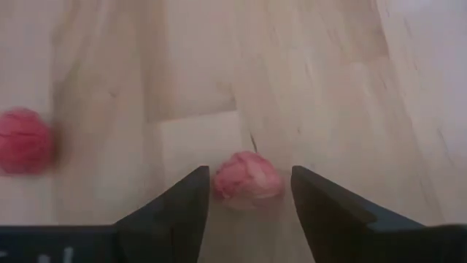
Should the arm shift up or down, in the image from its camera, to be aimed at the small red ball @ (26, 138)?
Up.
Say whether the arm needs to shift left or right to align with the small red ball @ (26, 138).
Left.
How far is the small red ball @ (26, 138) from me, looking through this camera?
10.0 cm.
